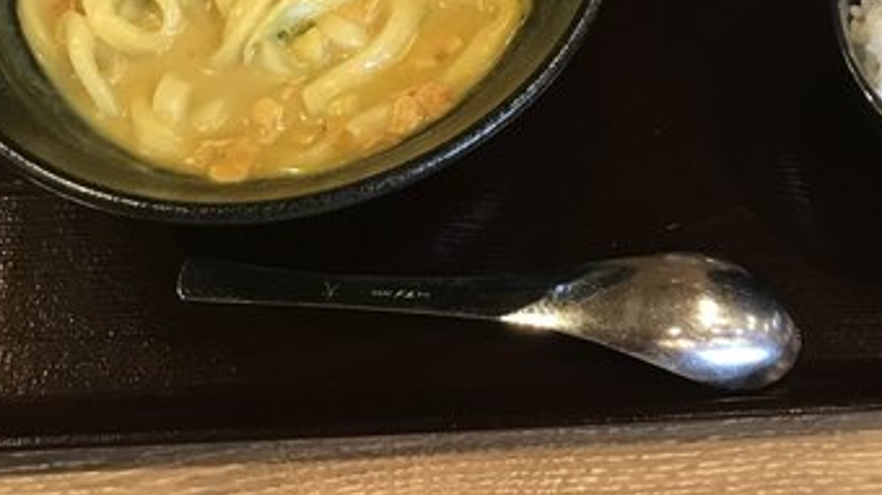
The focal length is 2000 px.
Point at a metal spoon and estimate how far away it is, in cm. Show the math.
Position in the image: (582, 304)
Edges: (182, 273), (795, 330)
Span in the image = √((795 - 182)² + (330 - 273)²) = 616 px
Real span ≈ 17.1 cm
Depth = focal length · real span / span in the image = 2000 · 17.1 / 616 = 55.5 cm
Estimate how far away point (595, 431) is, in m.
0.55
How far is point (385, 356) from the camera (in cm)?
56.1
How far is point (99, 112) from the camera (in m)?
0.59
